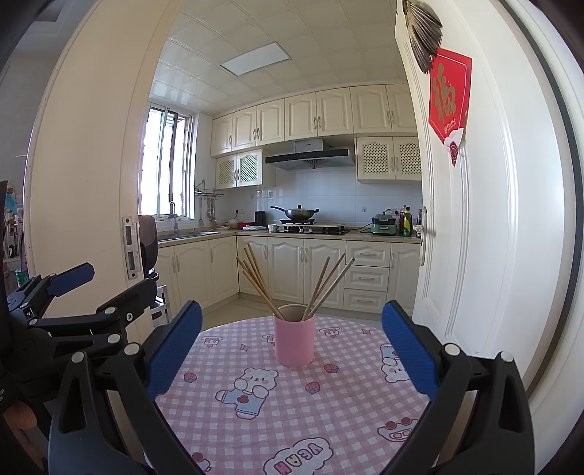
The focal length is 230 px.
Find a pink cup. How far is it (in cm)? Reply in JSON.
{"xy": [292, 335], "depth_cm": 39.1}
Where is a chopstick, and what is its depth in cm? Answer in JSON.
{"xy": [309, 312], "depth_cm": 41.0}
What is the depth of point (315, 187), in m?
2.575
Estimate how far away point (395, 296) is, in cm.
181.6
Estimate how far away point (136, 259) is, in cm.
44.0
